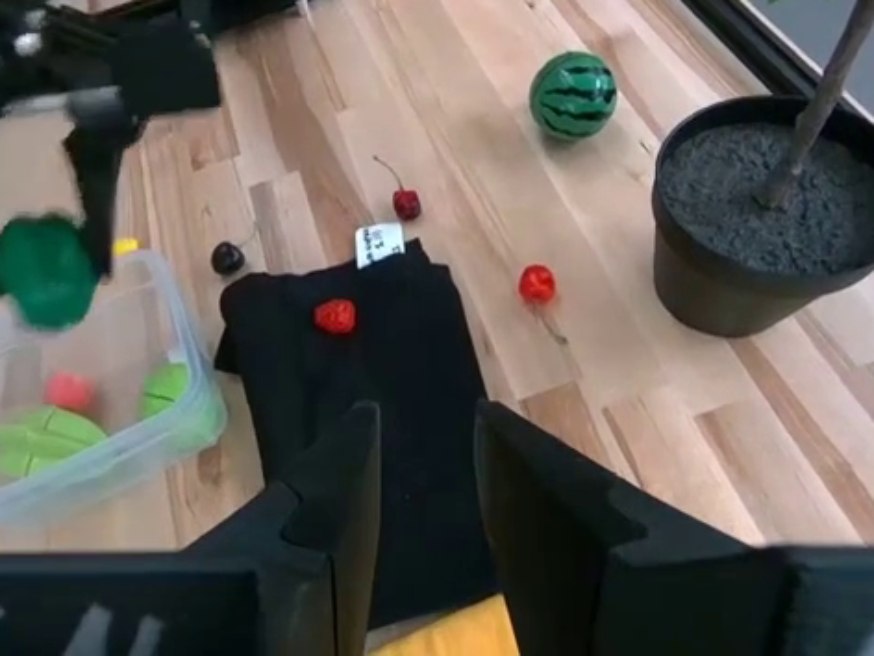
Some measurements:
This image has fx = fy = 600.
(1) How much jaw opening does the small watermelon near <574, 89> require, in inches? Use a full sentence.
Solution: To fit around the small watermelon near <574, 89>, the fingers should spread 2.3 in.
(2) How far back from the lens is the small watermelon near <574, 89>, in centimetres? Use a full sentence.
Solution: The distance between the lens and the small watermelon near <574, 89> is 42.1 cm.
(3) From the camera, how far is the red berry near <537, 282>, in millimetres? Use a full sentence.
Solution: The red berry near <537, 282> has a depth from the camera of 390 mm.
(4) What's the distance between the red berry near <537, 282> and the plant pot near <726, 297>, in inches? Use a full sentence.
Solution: The distance from the red berry near <537, 282> to the plant pot near <726, 297> is 4.3 in.
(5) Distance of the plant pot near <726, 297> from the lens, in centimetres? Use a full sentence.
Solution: Relative to the camera, the plant pot near <726, 297> sits at a depth of 32.3 cm.
